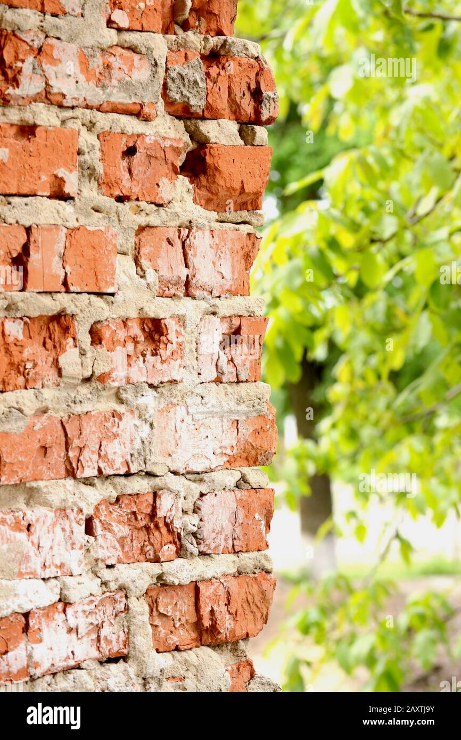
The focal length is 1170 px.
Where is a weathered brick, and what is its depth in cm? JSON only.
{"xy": [208, 610], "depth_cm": 119.3}
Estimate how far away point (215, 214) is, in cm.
122.8
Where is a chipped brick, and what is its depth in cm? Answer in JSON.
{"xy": [137, 528], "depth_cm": 116.0}
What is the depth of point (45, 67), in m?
1.118
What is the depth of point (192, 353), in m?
1.200
